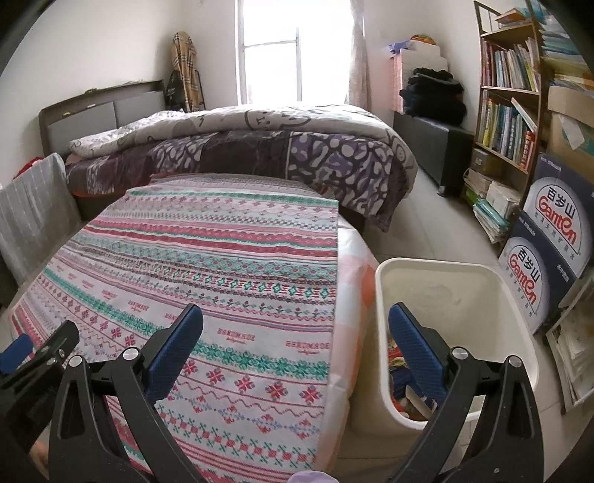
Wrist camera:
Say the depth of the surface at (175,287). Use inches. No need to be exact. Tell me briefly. Looks like 10 inches.
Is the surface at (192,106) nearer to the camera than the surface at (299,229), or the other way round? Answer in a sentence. The surface at (299,229) is closer.
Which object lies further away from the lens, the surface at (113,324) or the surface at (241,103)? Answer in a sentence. That's the surface at (241,103).
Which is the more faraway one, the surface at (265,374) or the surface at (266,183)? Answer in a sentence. The surface at (266,183) is deeper.
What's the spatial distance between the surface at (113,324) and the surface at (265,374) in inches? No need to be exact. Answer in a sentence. That's roughly 8 inches.
